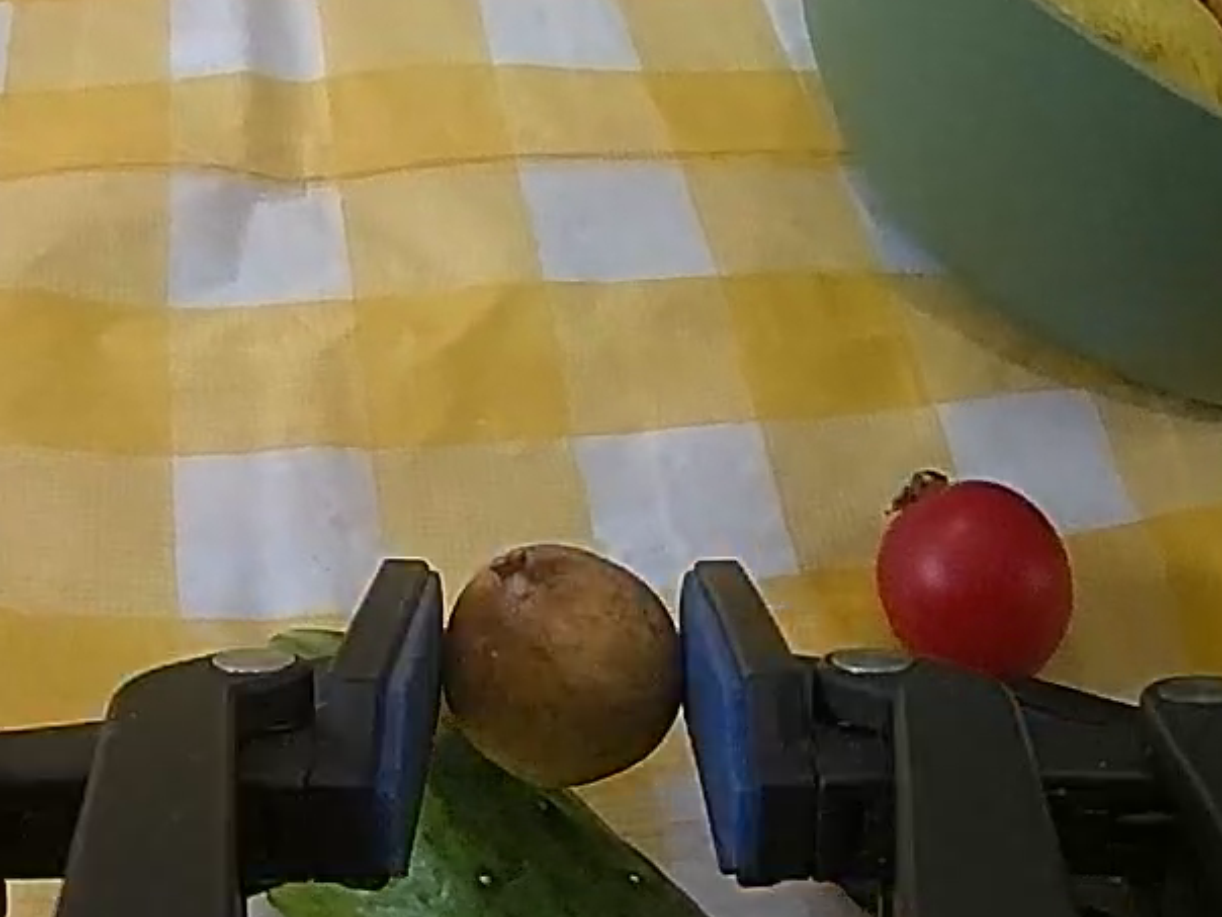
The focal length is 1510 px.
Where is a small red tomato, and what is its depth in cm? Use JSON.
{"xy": [970, 565], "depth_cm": 20.6}
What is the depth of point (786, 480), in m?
0.237
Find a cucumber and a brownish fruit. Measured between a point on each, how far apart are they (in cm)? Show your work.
Cucumber: at (520, 911), depth ~ 15.0 cm
Brownish fruit: at (565, 656), depth ~ 13.6 cm
Gap across the image ~ 3.3 cm
Depth gap = 15.0 - 13.6 = 1.4 cm
Straight-line distance = sqrt(gap across the image**2 + depth gap**2) = sqrt(3.3**2 + 1.4**2) = 3.6 cm
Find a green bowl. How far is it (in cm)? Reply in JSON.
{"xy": [1160, 235], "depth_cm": 21.1}
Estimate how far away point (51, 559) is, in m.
0.206
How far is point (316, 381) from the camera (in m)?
0.235
